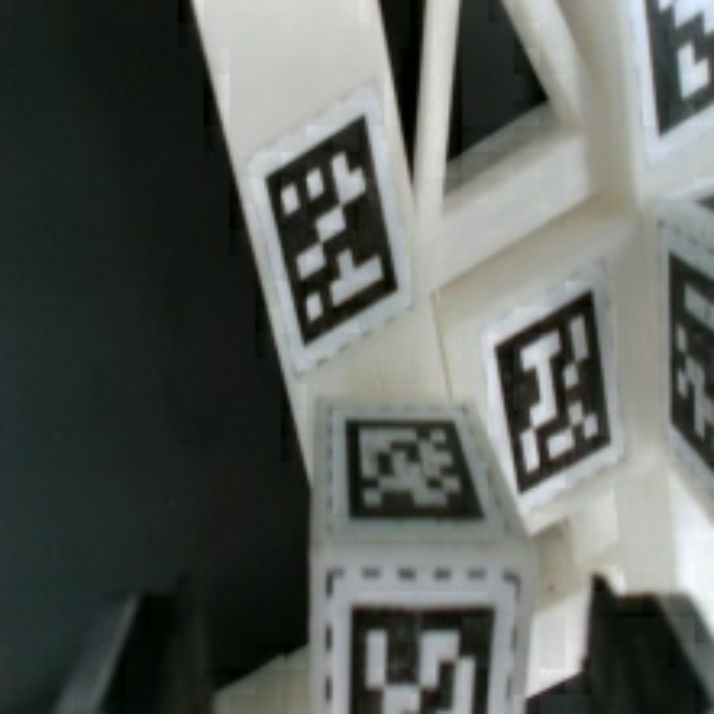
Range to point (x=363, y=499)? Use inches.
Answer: about 3 inches
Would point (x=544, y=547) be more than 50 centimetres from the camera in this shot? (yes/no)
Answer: no
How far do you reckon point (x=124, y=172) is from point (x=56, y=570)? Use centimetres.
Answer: about 10 centimetres
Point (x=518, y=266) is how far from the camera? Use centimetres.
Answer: about 10 centimetres
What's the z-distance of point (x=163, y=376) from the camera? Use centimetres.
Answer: about 20 centimetres
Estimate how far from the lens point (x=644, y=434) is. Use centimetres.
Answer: about 11 centimetres
